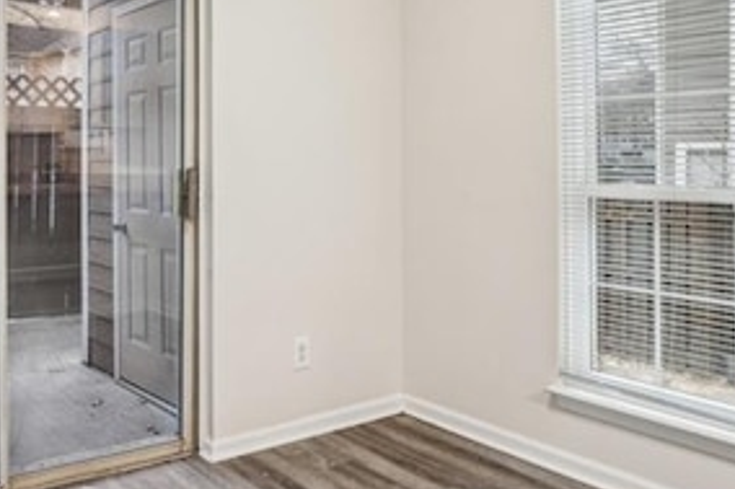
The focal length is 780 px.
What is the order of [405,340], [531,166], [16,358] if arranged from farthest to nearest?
1. [405,340]
2. [531,166]
3. [16,358]

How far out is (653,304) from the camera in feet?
9.80

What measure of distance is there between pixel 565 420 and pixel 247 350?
1.25 metres

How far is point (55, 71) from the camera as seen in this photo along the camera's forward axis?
8.86 feet

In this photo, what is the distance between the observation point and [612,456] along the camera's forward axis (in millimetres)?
3092

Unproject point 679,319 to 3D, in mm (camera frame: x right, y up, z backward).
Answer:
(1033, -242, -2924)

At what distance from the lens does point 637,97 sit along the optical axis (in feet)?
9.60

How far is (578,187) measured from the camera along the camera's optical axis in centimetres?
312

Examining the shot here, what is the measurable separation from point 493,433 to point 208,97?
183cm

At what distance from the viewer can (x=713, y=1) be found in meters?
2.70

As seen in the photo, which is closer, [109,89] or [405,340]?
[109,89]

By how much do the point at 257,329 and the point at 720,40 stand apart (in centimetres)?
197

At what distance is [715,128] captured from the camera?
2743mm

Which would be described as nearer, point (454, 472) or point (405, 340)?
point (454, 472)

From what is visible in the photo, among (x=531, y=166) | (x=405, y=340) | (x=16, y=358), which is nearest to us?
(x=16, y=358)

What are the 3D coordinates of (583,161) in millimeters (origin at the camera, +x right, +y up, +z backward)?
(787, 323, -3102)

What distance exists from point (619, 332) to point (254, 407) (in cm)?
143

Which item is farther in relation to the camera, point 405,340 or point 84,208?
point 405,340

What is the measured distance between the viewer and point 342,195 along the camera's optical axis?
3.53 metres

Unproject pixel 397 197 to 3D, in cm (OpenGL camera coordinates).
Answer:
(12, 23, -376)

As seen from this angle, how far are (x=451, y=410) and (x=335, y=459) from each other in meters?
0.64

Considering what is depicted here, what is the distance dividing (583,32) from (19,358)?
2.42 m

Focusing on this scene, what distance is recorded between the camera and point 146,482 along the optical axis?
2876 millimetres
